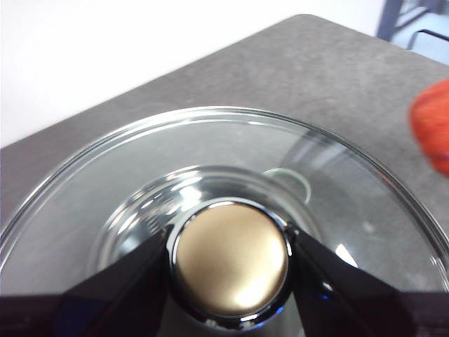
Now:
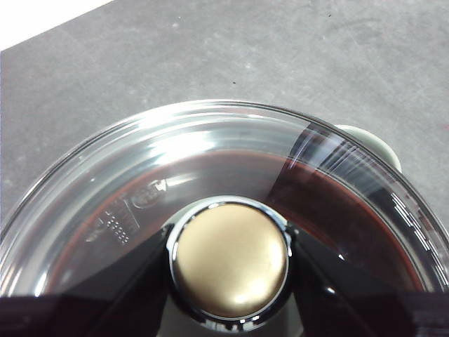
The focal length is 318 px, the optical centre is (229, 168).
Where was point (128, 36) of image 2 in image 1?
[156, 109]
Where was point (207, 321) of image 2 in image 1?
moved
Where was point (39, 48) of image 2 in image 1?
[94, 116]
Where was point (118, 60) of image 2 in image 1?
hidden
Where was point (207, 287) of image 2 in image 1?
moved
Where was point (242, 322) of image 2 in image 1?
moved
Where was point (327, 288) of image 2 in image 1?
on the gripper
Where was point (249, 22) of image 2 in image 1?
[242, 99]
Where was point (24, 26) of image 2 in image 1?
[84, 100]
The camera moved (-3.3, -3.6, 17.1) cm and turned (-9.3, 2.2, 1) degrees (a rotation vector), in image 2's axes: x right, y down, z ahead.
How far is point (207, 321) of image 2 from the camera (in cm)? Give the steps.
Match in image 1: it moved, so can't triangulate
Depth ≈ 10.3 cm
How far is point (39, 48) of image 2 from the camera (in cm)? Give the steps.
Match in image 1: (94, 116)
Lens distortion: small
With the camera's turn undone = (94, 116) rotated by (9.3, -2.2, -1) degrees = (72, 62)
Shift in x = 72 − 39 = 33 px
Pixels from centre = 72 − 229 = -157 px
Depth = (focal length × move right − pixels from centre × move ahead) ÷ shift = (318 × (-3.3) − (-157) × 17.1) ÷ 33 = (-1049.4 − (-2684.7)) ÷ 33 = 1635.3 ÷ 33 = 49.6 cm
